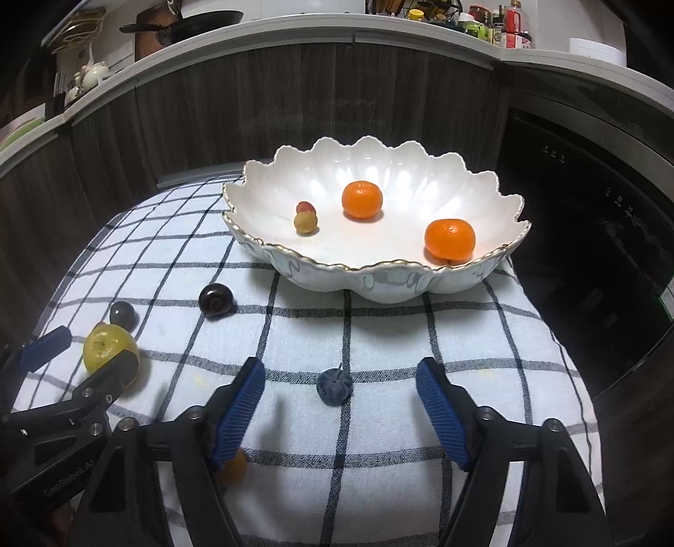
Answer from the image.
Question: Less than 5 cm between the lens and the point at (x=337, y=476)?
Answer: no

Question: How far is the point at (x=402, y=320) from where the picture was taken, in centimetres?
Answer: 18.6 cm

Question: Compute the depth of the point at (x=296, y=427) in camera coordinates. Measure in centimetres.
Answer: 13.2 cm

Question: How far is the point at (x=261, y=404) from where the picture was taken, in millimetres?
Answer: 142 mm

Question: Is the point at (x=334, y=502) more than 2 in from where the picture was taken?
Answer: yes

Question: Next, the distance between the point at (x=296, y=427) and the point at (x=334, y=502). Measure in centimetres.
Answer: 4.9 cm

